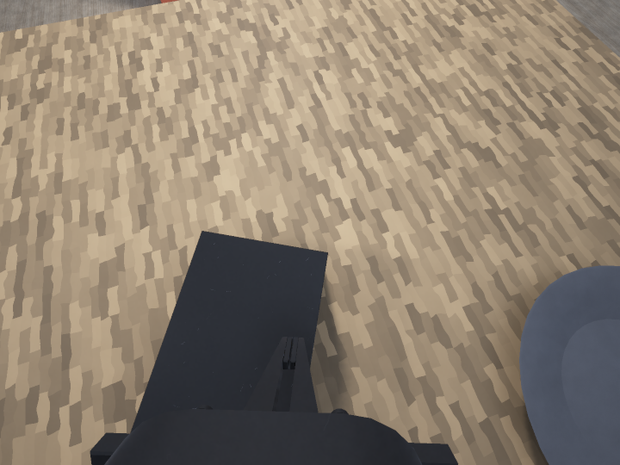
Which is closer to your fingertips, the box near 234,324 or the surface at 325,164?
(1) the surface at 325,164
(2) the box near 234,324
2
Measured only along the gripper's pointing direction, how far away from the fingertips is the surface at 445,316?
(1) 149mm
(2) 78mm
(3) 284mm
1
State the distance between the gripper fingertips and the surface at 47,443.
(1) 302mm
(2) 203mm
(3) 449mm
1
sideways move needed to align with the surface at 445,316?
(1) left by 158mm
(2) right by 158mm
2
